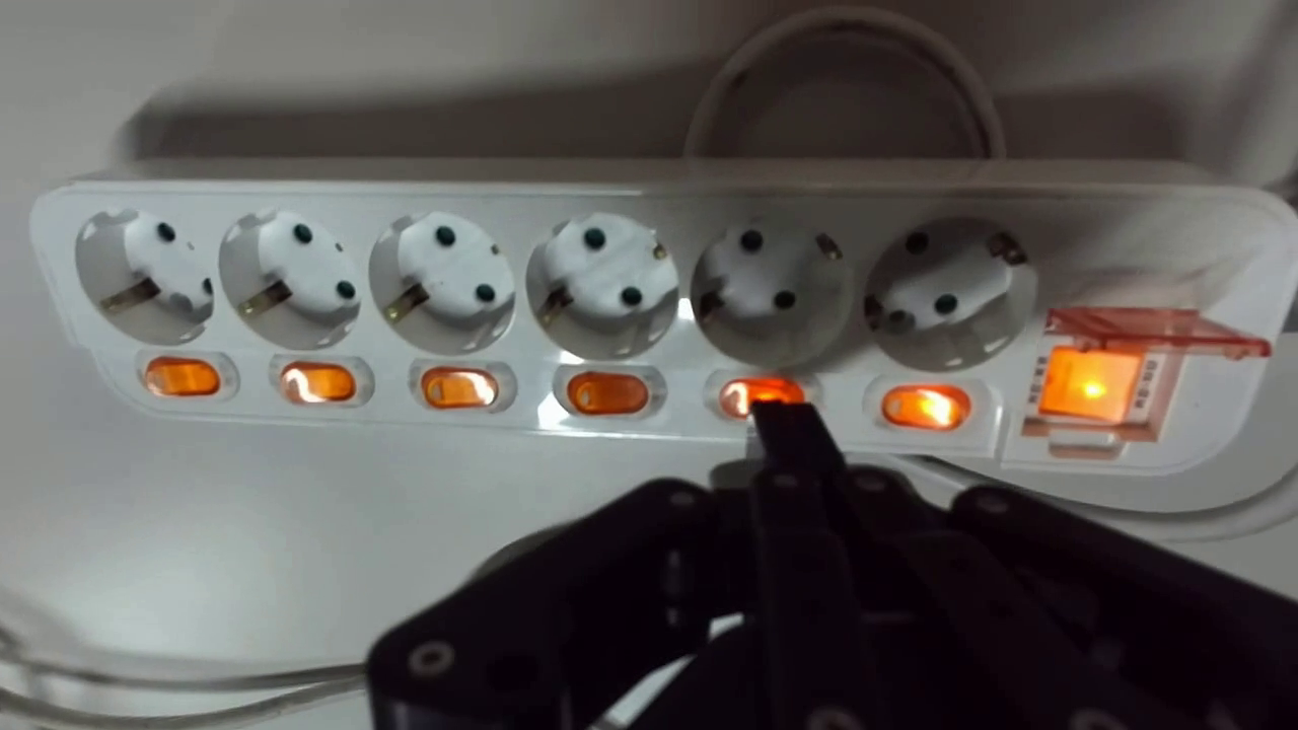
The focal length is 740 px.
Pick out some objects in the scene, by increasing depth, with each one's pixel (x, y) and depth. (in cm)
1. white power strip: [1116, 318]; 17.5 cm
2. white cable: [914, 467]; 23.9 cm
3. white cable: [315, 675]; 32.3 cm

